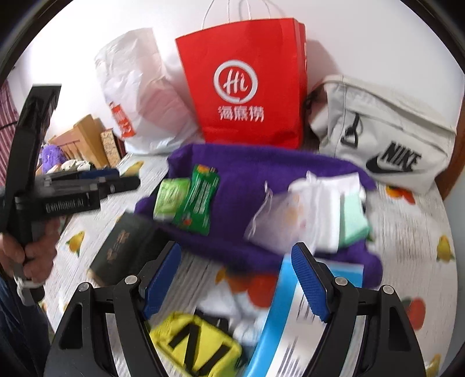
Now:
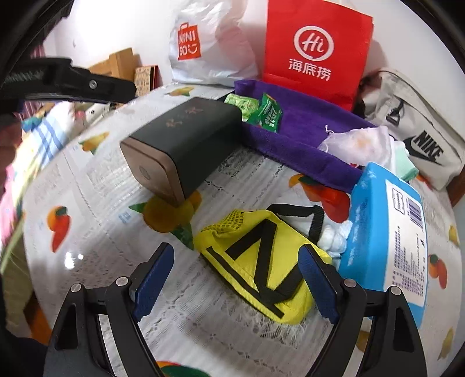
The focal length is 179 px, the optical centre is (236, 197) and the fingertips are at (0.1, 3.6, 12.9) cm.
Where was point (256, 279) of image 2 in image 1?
[185, 362]
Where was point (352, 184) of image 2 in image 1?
[278, 269]
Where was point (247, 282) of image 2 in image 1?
[181, 364]
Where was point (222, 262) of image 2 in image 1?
[166, 351]
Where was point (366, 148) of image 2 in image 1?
[297, 221]
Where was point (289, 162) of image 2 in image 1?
[215, 257]
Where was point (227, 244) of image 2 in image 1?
[166, 341]
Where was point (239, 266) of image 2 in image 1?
[176, 354]
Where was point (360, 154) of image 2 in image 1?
[290, 230]
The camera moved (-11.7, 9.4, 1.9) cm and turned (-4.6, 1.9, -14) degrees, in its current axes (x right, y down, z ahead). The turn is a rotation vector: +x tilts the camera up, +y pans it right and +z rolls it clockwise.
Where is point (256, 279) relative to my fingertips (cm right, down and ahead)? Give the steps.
In image 1: (185, 362)
Lens distortion: too large to triangulate
Estimated depth ≈ 12.0 cm
Right of the camera ≈ 1.5 cm
Down from the camera ≈ 6.0 cm
From the fingertips = (right, down, depth) - fingertips = (1.5, 6.0, 12.0) - (0.1, 3.6, 12.9) = (1.4, 2.4, -0.9) cm
Between the fingers? no
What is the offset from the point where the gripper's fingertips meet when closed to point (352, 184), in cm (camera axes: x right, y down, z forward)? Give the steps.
In image 1: (278, 269)
Lens distortion: too large to triangulate
Estimated depth ≈ 18.2 cm
Right of the camera ≈ 14.0 cm
Down from the camera ≈ -1.6 cm
From the fingertips = (right, down, depth) - fingertips = (14.0, -1.6, 18.2) - (0.1, 3.6, 12.9) = (13.9, -5.2, 5.3) cm
Between the fingers? no
